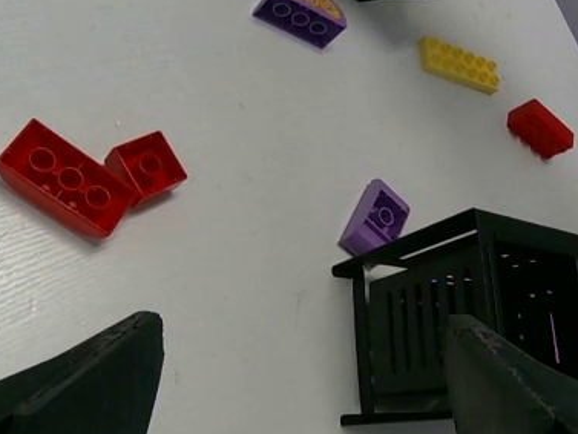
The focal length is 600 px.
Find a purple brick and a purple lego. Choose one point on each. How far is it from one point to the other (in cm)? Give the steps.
Purple brick: at (380, 215), depth: about 44.2 cm
Purple lego: at (301, 11), depth: about 43.5 cm
Offset in the image plane: about 15.9 cm
Depth offset = 44.2 - 43.5 = 0.7 cm
Total distance = sqrt(offset in the image plane^2 + depth offset^2) = sqrt(15.9^2 + 0.7^2) = 15.9 cm
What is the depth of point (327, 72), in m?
0.468
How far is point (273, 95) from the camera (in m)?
0.430
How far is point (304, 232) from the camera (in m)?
0.414
